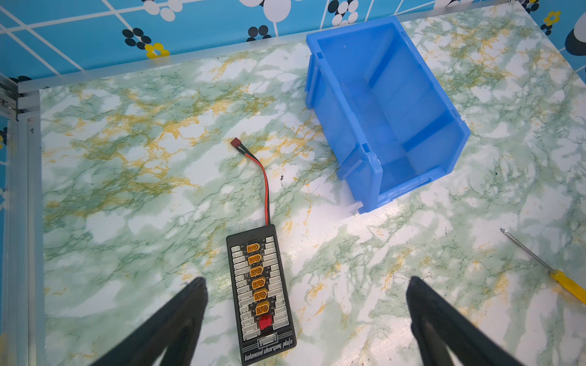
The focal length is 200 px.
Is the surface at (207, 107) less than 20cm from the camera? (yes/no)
No

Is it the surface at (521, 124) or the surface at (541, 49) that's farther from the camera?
surface at (541, 49)

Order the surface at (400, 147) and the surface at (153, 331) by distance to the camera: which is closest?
surface at (153, 331)

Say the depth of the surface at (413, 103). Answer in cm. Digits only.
33.0

